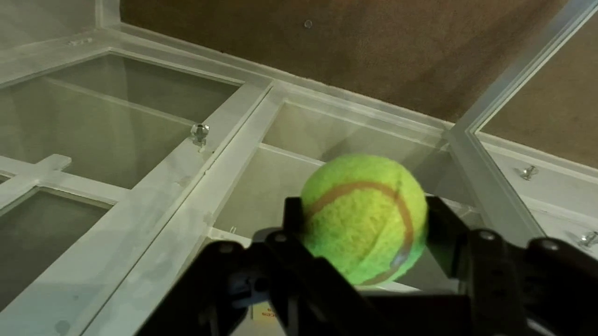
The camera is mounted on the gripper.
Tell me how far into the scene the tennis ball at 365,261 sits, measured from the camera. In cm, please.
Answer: I'd estimate 14.2cm.
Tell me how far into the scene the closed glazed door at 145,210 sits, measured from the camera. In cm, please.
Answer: I'd estimate 41.6cm.
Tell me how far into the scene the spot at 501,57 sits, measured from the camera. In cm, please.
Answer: I'd estimate 91.0cm.
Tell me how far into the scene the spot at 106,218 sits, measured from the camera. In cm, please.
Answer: I'd estimate 39.4cm.
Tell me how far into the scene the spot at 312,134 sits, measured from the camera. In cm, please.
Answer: I'd estimate 99.0cm.
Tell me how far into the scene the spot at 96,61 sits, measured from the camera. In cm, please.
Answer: I'd estimate 84.9cm.
